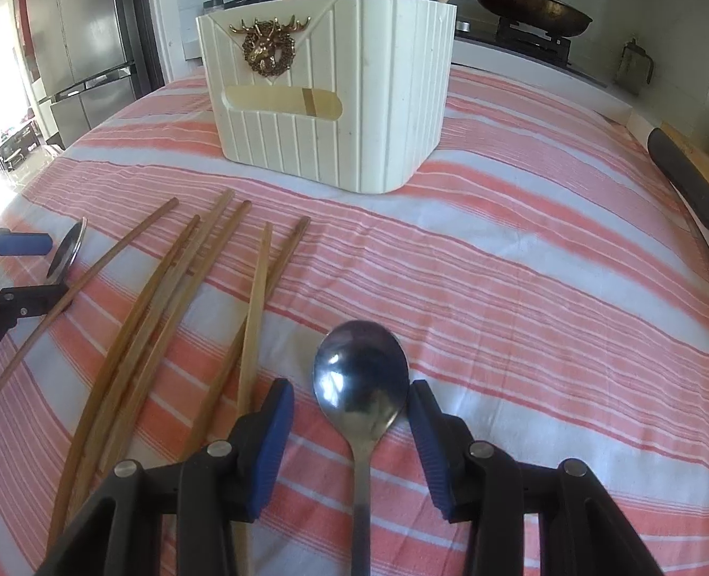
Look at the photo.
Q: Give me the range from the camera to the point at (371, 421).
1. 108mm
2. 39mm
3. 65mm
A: 1. 108mm
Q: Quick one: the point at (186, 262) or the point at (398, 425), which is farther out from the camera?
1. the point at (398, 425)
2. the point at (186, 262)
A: 2. the point at (186, 262)
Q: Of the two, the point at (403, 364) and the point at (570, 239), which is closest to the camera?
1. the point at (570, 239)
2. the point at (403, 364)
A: 2. the point at (403, 364)
